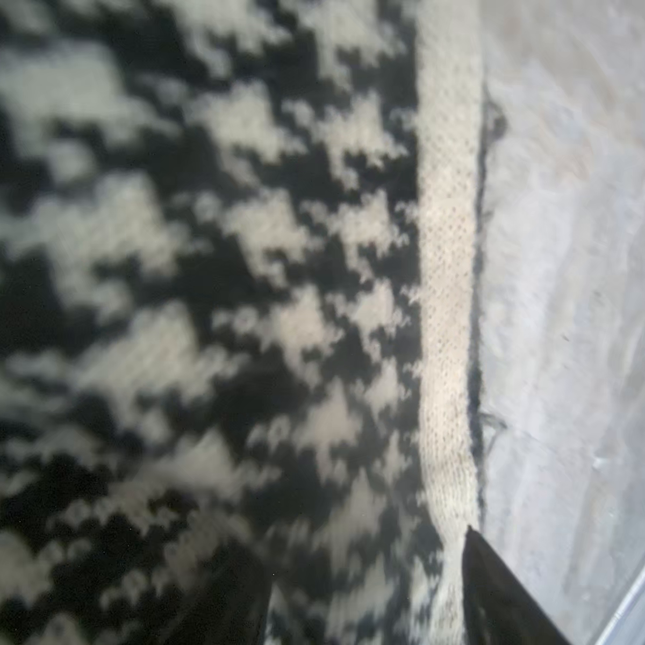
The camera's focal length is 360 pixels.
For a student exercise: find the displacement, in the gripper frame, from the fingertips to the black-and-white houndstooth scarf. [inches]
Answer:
Left by 1.6 in, up by 3.1 in and forward by 0.6 in
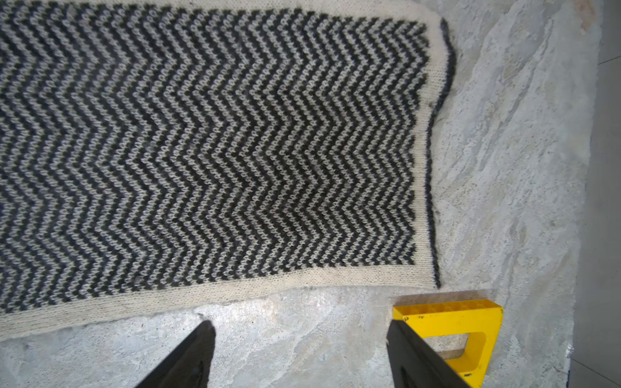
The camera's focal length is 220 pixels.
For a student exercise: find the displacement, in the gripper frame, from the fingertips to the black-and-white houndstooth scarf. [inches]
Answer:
Left by 2.6 in, up by 1.6 in and forward by 3.9 in
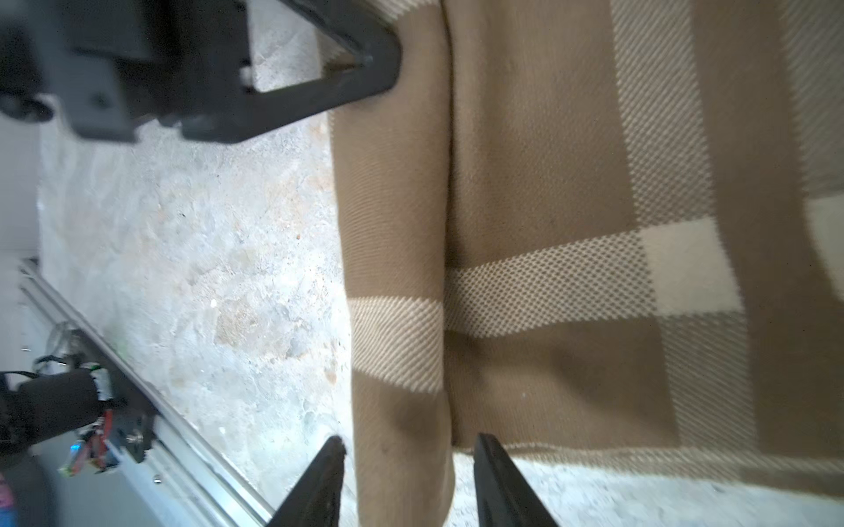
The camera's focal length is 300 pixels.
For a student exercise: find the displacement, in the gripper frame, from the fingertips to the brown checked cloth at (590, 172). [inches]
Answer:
Right by 2.9 in, up by 2.7 in and forward by 2.7 in
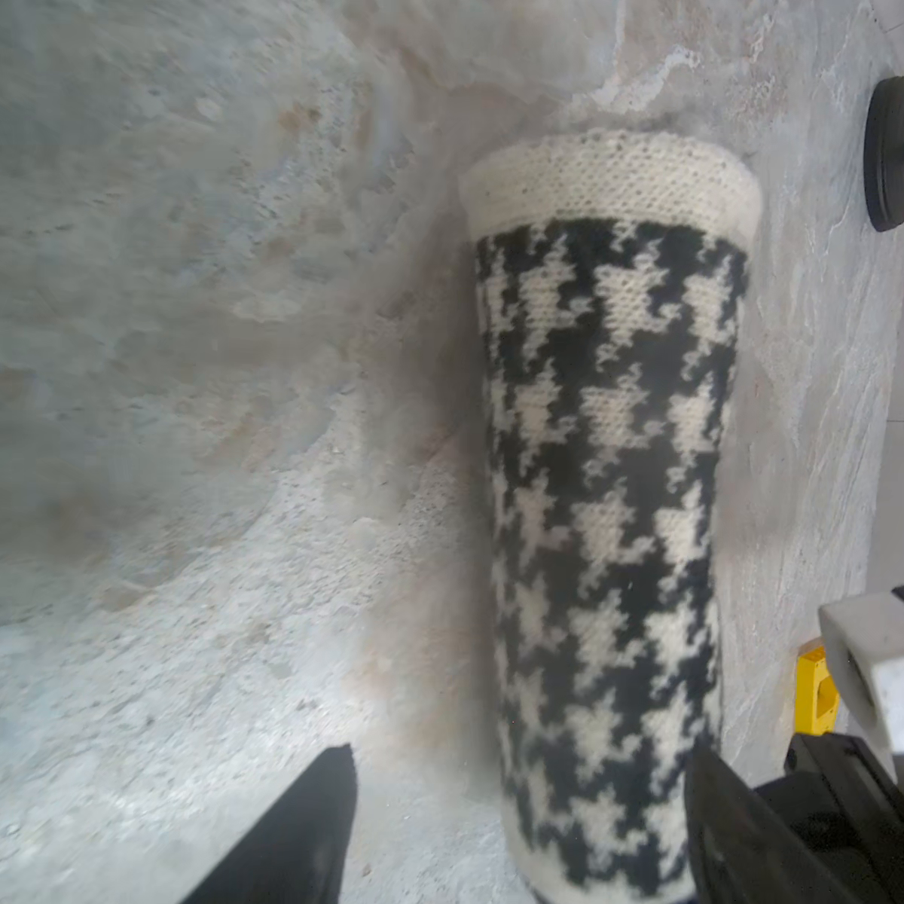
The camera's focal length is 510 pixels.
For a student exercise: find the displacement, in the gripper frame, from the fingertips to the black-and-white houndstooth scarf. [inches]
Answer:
Right by 0.8 in, up by 3.3 in and forward by 2.8 in
